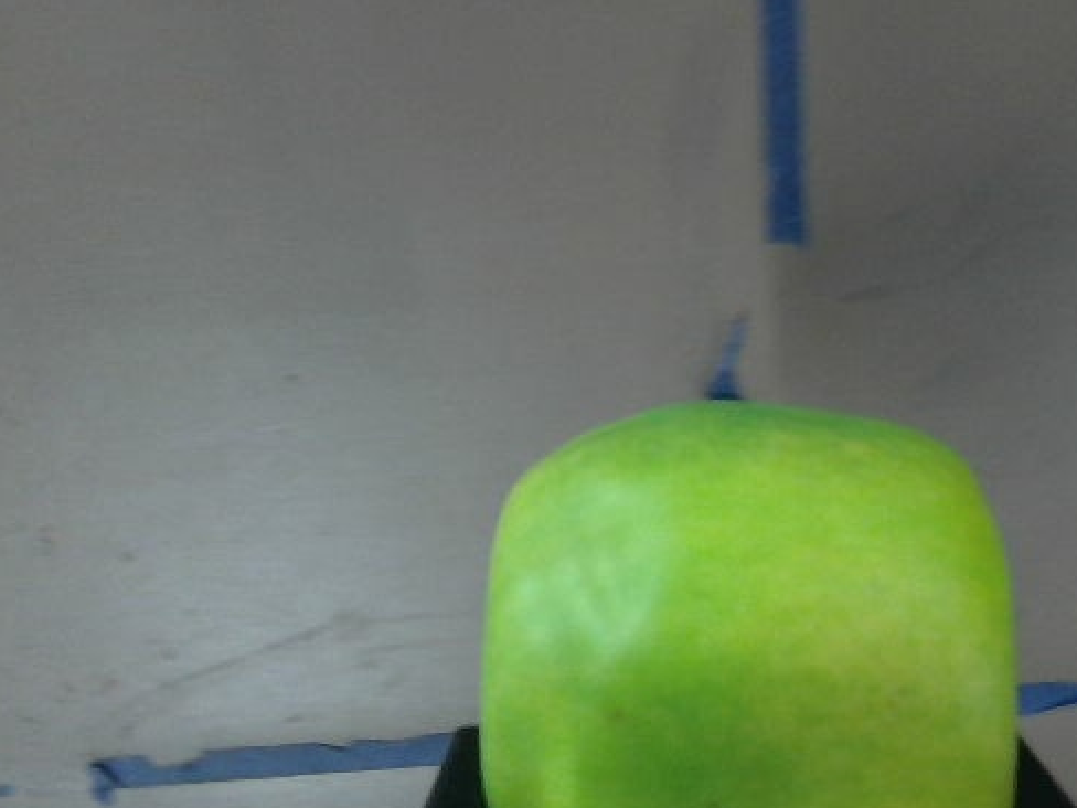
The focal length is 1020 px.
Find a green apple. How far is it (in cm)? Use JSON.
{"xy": [747, 718], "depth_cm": 10.9}
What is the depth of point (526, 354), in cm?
27.0
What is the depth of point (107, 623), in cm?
28.7
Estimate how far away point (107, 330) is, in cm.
26.9
